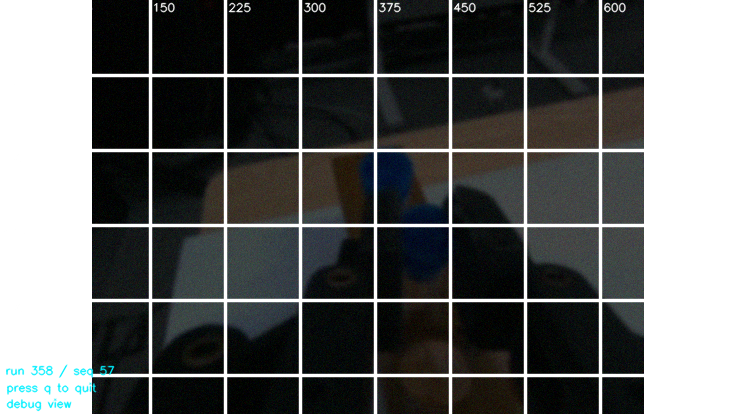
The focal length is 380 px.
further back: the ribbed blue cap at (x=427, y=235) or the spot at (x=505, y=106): the spot at (x=505, y=106)
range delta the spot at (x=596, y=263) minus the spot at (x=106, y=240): -0.93 m
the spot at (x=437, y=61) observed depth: 1.71 m
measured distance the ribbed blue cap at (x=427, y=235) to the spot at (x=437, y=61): 1.78 m
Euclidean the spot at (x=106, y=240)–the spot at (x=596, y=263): 1.31 m
